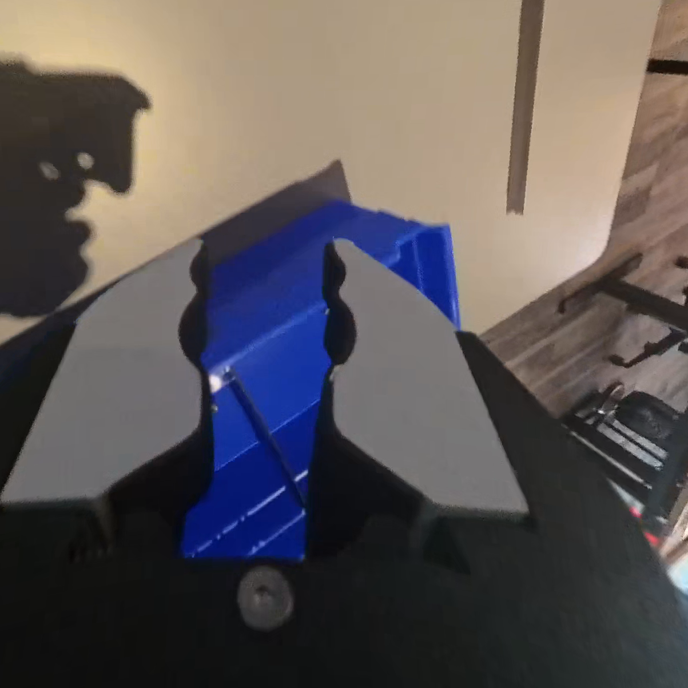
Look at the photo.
Depth of the surface at (685, 461) from the viewer? Give it in meters. Roughly is fine. Just the number.
2.19
Work out how far the surface at (456, 524) is from the surface at (258, 211). Give it in meters. Roughly is fine. Just the number.
0.27
Q: distance between the surface at (169, 237) and the surface at (394, 190)? Give it in meters. Roughly is fine. Just the number.
0.19
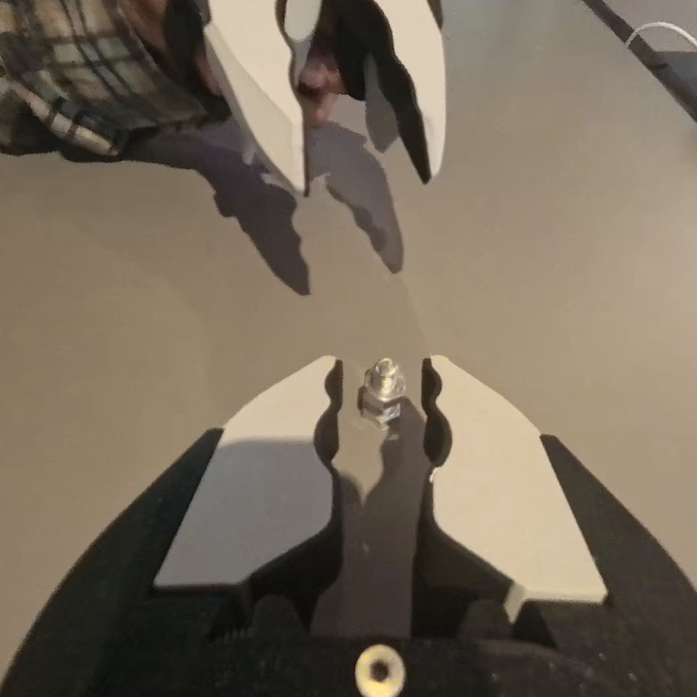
Depth of the surface at (377, 309) from the viewer? Give it in meters. Roughly is fine. Just the number.
0.22
Work out how far the surface at (582, 228) is from the surface at (457, 533). Give it in meters. Roughly is fine. Just the number.
0.26
Q: distance between the surface at (522, 238) and the surface at (377, 309)? Give it in meters. Roughly is fine. Just the number.
0.11
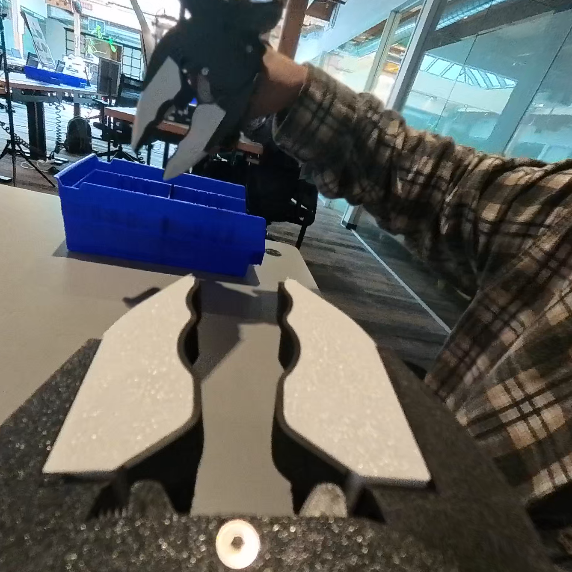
Depth of the surface at (445, 71) from the viewer? Give it in meters. Roughly is fine. Just the number.
3.31
Work out how far the surface at (25, 387) is from the surface at (20, 68). Give it in meters. Roughly is fine. Just the number.
5.08
Q: distance between the surface at (146, 254) and the surface at (558, 213)? Give it in meters. Roughly is fine. Just the number.
0.48
